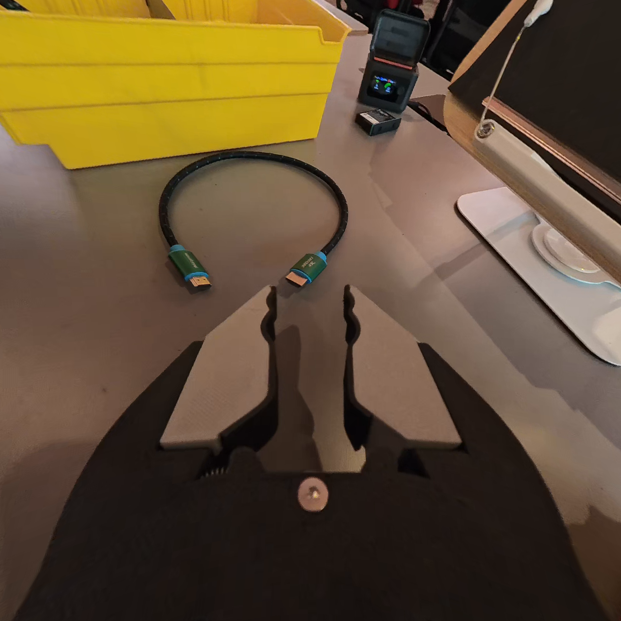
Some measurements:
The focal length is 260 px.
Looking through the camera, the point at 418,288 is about 23.7 cm away.
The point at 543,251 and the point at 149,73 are 39.7 cm apart.
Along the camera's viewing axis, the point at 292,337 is 19.4 cm out.
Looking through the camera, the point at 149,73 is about 20.8 cm away.
